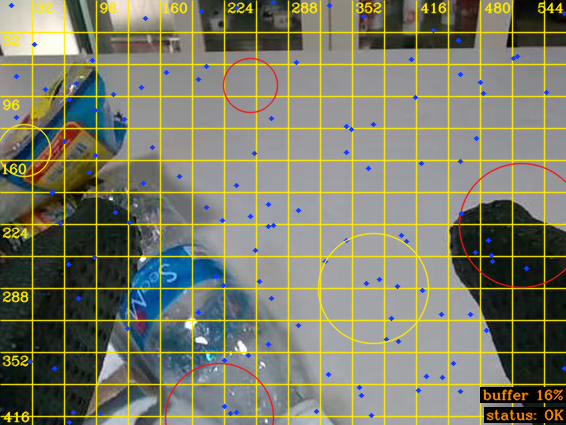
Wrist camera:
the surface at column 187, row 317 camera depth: 18.7 cm
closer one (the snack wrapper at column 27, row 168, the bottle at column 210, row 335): The bottle
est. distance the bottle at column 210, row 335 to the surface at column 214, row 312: 0.9 cm
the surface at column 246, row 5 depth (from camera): 100.9 cm
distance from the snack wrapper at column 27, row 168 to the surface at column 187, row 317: 12.5 cm
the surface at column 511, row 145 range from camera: 33.9 cm
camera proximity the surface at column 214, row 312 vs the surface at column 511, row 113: The surface at column 214, row 312
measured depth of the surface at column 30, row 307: 6.3 cm
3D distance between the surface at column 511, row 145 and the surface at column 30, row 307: 34.1 cm
